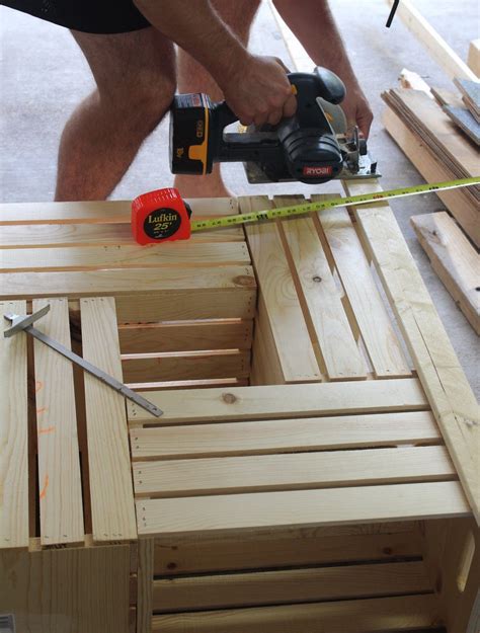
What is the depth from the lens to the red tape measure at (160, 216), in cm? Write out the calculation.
Edges: (130, 216), (190, 216)
True size across the view: about 15.1 cm
Size in the image = 190 - 130 = 60 px
Focal length: about 940 px
Depth = focal length * true size / size in the image = 940 * 15.1 / 60 = 236.6 cm
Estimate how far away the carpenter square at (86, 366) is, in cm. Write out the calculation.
Edges: (7, 328), (162, 412)
True size across the view: about 37.7 cm
Size in the image = sqrt((162 - 7)^2 + (412 - 328)^2) = 176 px
Depth = focal length * true size / size in the image = 940 * 37.7 / 176 = 201.4 cm
